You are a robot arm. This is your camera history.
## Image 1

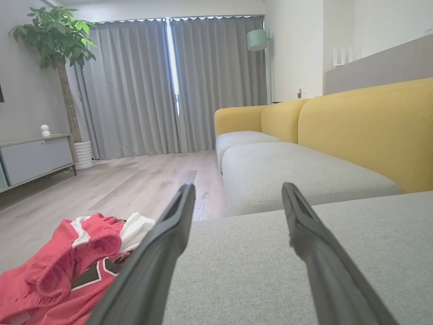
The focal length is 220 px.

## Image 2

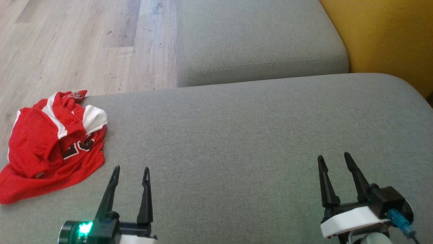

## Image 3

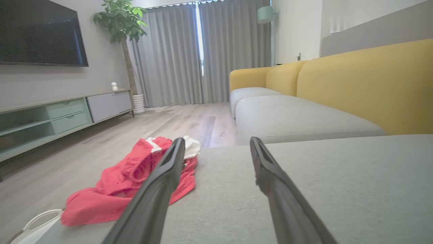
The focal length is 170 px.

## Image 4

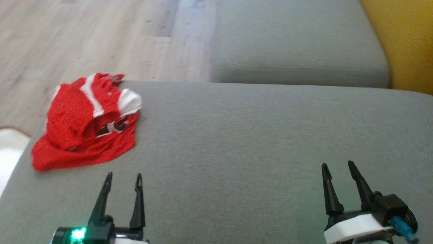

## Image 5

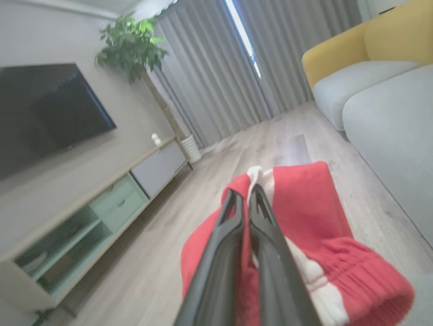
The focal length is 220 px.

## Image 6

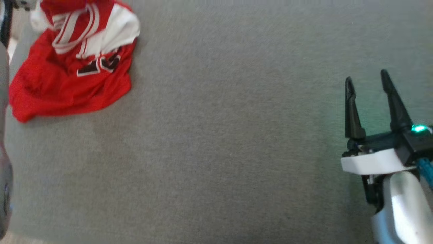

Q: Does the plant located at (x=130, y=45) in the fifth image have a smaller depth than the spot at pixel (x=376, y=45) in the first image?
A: No.
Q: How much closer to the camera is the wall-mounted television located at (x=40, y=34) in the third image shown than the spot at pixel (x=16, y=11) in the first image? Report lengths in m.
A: 0.89 metres.
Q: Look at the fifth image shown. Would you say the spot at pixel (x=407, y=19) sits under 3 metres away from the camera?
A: Yes.
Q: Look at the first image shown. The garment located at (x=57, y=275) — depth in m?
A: Roughly 0.28 metres.
